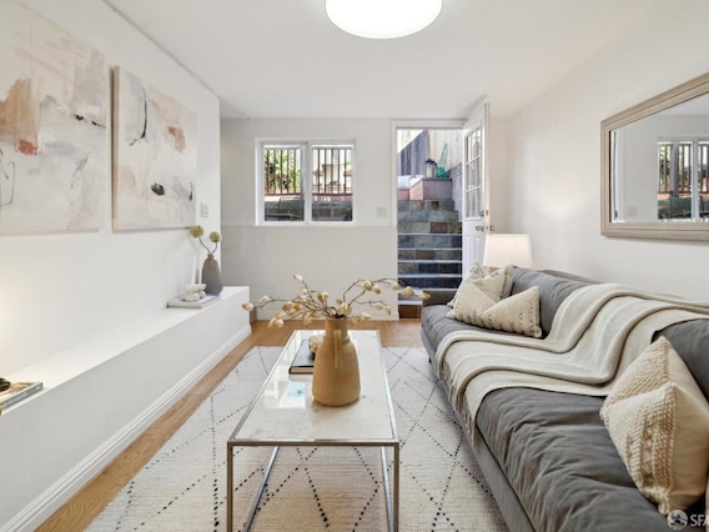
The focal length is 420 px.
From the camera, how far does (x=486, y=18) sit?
8.47 feet

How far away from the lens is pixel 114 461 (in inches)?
77.1

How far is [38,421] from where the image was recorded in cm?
152

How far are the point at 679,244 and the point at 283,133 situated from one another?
13.4 ft

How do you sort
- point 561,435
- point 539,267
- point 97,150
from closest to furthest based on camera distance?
1. point 561,435
2. point 97,150
3. point 539,267

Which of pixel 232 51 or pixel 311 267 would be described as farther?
pixel 311 267

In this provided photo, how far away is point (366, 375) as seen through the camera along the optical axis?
193 centimetres

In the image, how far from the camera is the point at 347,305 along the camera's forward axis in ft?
5.18

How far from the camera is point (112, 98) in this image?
2458 mm

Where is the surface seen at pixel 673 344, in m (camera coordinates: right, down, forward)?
(1.15, 0.28, 1.53)

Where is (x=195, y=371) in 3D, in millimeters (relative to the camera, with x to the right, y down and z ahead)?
(-1127, 747, 2966)

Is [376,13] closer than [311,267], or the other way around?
[376,13]

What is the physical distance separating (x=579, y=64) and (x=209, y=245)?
3.50 m

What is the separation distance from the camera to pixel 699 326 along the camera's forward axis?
1500mm

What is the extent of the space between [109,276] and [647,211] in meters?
3.19

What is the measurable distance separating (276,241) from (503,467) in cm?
412

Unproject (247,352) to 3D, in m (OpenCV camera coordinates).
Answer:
(-0.94, 0.76, 3.68)

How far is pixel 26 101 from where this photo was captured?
1.80 m

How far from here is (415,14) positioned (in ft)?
6.64

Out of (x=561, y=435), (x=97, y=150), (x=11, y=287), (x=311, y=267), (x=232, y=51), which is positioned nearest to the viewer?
(x=561, y=435)

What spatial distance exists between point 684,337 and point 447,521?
3.55 feet

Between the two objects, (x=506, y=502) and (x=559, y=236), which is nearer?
(x=506, y=502)

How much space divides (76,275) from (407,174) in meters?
7.93
